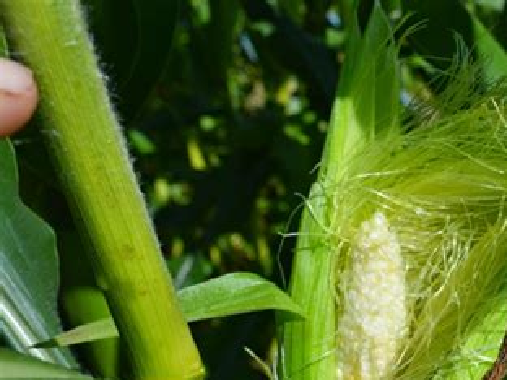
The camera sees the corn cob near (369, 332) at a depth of 60 centimeters.
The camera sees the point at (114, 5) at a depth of 71 centimeters.
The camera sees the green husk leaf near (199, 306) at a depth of 54 centimeters.
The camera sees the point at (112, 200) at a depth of 49 centimeters.
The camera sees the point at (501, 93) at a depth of 62 centimeters.
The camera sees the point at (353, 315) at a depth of 60 centimeters.
